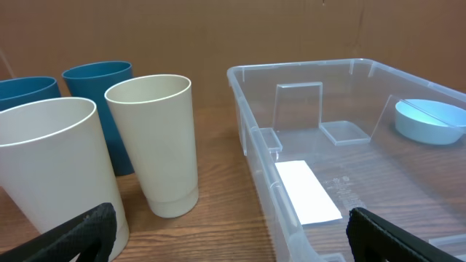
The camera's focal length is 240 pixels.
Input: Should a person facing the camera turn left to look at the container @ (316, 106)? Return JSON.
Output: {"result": "yes"}
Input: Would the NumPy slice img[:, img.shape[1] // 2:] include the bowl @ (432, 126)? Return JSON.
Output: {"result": "yes"}
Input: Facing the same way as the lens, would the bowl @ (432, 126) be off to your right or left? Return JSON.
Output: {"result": "right"}
